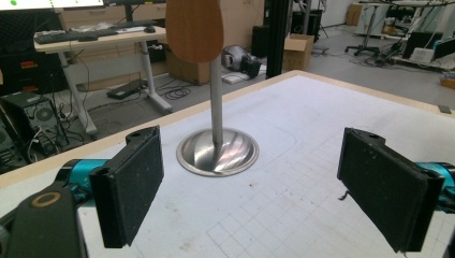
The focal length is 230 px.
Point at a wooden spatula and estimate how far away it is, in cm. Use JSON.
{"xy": [194, 33], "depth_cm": 28.4}
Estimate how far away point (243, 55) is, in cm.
267.0
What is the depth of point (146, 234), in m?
0.281
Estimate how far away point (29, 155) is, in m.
1.330
